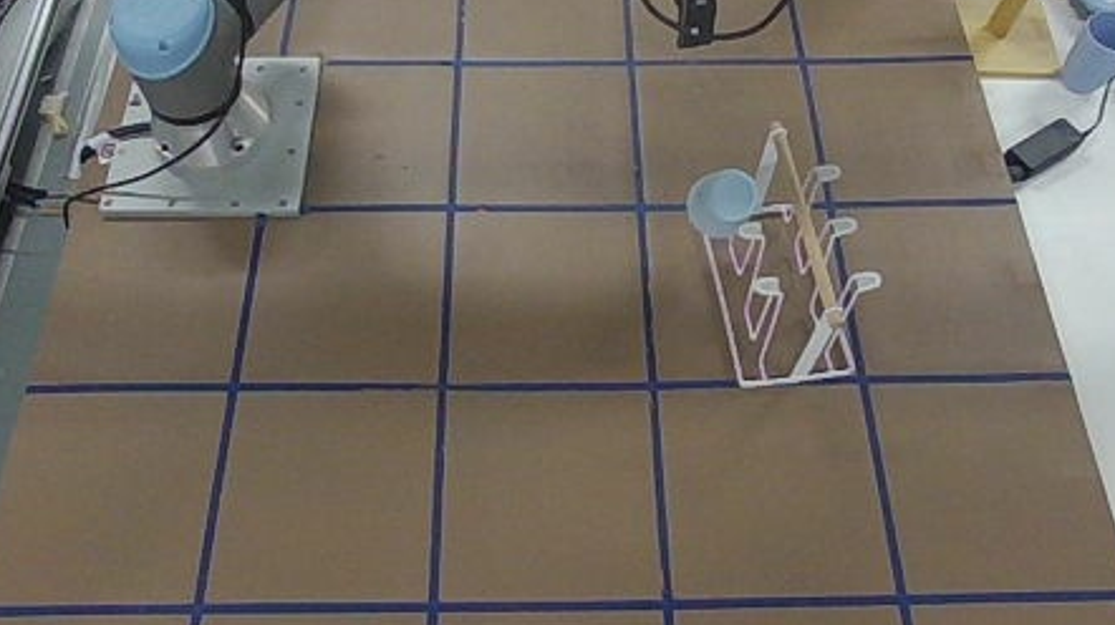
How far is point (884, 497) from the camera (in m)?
0.996
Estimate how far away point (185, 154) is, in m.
1.163
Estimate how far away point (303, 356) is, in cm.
108.3
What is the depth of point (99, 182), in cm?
119.8
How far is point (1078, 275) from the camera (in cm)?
121.2
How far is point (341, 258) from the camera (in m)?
1.147
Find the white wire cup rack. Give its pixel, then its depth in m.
(785, 306), 1.111 m
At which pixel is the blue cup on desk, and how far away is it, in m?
(1106, 41), 1.295 m
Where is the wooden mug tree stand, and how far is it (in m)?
(1017, 26), 1.400 m
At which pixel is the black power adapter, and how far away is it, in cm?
(1055, 139), 129.5 cm
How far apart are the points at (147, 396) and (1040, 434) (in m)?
0.998
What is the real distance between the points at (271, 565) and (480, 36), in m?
0.747
